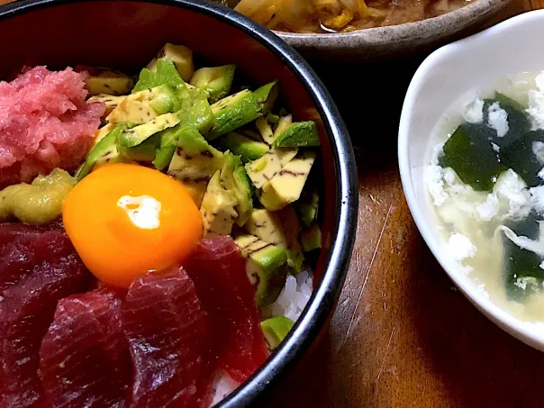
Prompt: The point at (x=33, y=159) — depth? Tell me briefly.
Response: From the lens, the point at (x=33, y=159) is about 22 centimetres away.

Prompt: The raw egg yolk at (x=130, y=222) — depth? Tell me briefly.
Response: From the lens, the raw egg yolk at (x=130, y=222) is about 20 centimetres away.

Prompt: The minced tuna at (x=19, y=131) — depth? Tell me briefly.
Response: From the lens, the minced tuna at (x=19, y=131) is about 22 centimetres away.

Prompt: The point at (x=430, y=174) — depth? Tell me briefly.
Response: From the lens, the point at (x=430, y=174) is about 26 centimetres away.

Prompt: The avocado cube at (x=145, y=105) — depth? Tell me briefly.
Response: From the lens, the avocado cube at (x=145, y=105) is about 23 centimetres away.

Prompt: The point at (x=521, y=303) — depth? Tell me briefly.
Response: From the lens, the point at (x=521, y=303) is about 24 centimetres away.

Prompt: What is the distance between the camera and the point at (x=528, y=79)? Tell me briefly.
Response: The depth of the point at (x=528, y=79) is 28 centimetres.

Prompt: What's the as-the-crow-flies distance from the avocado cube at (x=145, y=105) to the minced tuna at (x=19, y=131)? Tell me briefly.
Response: From the avocado cube at (x=145, y=105) to the minced tuna at (x=19, y=131) it is 3 centimetres.

